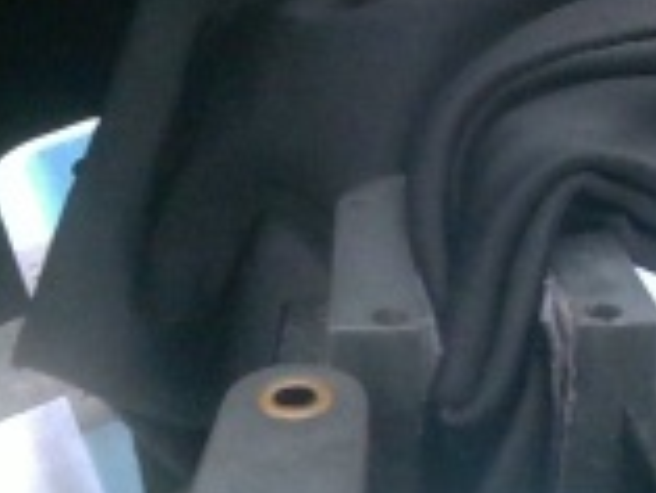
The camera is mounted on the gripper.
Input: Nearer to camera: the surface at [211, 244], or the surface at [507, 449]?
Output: surface at [507, 449]
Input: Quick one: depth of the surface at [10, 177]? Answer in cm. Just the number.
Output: 30.2
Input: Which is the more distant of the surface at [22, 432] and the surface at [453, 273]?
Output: surface at [22, 432]
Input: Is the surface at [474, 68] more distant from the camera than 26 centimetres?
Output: no
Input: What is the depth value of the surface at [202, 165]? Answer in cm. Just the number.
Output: 15.2
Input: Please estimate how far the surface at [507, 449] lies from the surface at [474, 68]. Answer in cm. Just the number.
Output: 4.4
